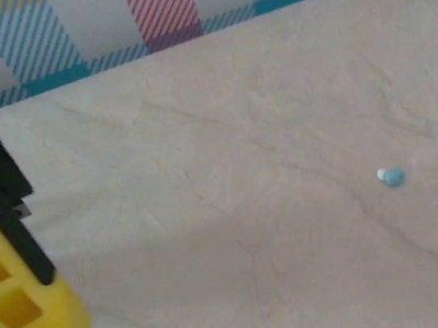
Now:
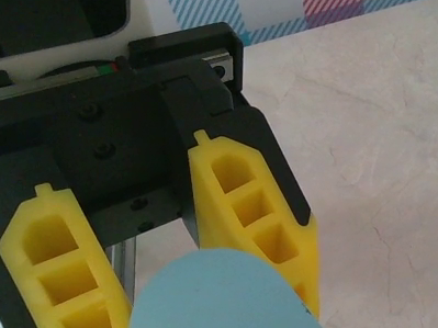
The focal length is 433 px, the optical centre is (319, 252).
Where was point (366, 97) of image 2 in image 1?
[213, 116]
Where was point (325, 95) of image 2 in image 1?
[173, 120]
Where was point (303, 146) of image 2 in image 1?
[158, 172]
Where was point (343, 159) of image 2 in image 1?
[198, 180]
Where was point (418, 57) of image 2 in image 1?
[258, 73]
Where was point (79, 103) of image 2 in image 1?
moved
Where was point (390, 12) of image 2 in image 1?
[226, 32]
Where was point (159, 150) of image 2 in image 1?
out of view
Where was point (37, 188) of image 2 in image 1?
out of view
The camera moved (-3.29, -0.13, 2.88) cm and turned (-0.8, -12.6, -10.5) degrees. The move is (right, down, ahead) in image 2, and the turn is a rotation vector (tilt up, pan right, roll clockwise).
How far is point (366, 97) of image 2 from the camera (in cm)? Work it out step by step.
Same point in image 1: (213, 116)
Lens distortion: small
With the camera's turn undone = (213, 116) rotated by (0.8, 12.6, 10.5) degrees = (336, 104)
Shift in x = 336 - 366 = -30 px
Pixels from centre = 336 - 319 = 17 px
Depth = (focal length · move right - pixels from centre · move ahead) / shift = (433 · (-3.29) - 17 · 2.88) / (-30) = (-1424.57 - 48.96) / (-30) = -1473.53 / (-30) = 49.1 cm
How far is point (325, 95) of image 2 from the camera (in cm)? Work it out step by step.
Same point in image 1: (173, 120)
Lens distortion: small
With the camera's turn undone = (173, 120) rotated by (0.8, 12.6, 10.5) degrees = (298, 104)
Shift in x = 298 - 325 = -27 px
Pixels from centre = 298 - 319 = -21 px
Depth = (focal length · move right - pixels from centre · move ahead) / shift = (433 · (-3.29) - (-21) · 2.88) / (-27) = (-1424.57 - (-60.48)) / (-27) = -1364.09 / (-27) = 50.5 cm
